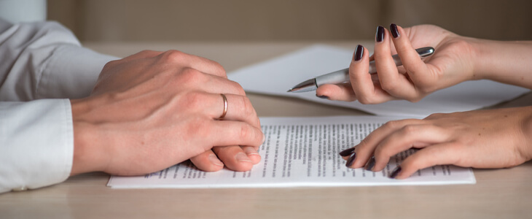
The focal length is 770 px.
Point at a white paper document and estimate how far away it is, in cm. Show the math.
Location: (300, 160)
Endpoints: (111, 177), (469, 168)
Apparent size = √((469 - 111)² + (177 - 168)²) = 358 px
Actual size ≈ 28.5 cm
Depth = focal length × actual size / apparent size = 770 × 28.5 / 358 = 61.3 cm
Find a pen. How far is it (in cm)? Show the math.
Location: (345, 73)
Endpoints: (288, 90), (433, 50)
Apparent size = √((433 - 288)² + (90 - 50)²) = 150 px
Actual size ≈ 13.9 cm
Depth = focal length × actual size / apparent size = 770 × 13.9 / 150 = 71.4 cm
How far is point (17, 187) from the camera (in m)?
0.577
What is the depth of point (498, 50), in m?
0.731
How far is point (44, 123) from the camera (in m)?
0.570
